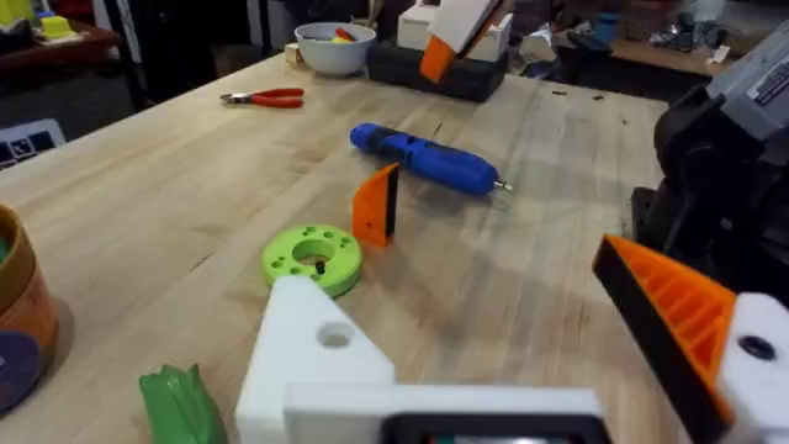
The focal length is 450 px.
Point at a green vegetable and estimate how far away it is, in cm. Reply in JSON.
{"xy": [185, 418], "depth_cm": 26.2}
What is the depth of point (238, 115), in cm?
69.5
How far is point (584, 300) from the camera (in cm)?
40.8
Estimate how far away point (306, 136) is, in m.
0.647
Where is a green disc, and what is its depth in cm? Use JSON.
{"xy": [308, 246], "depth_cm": 42.4}
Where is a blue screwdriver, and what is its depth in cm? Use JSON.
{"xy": [448, 165], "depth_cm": 52.5}
